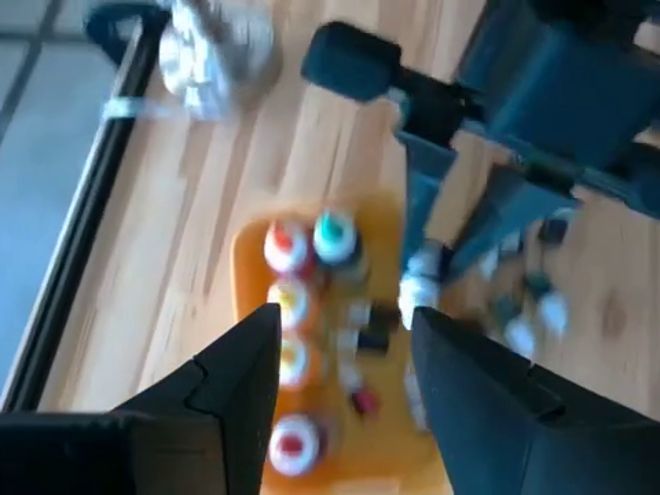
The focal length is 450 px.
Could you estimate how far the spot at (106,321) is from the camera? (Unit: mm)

418 mm

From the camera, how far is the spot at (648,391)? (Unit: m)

0.324 m

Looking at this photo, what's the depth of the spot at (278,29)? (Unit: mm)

491 mm

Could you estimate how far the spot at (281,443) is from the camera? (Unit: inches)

10.4 in

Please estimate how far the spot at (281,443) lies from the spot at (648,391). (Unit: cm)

26.5 cm

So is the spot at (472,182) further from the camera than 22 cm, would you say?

Yes

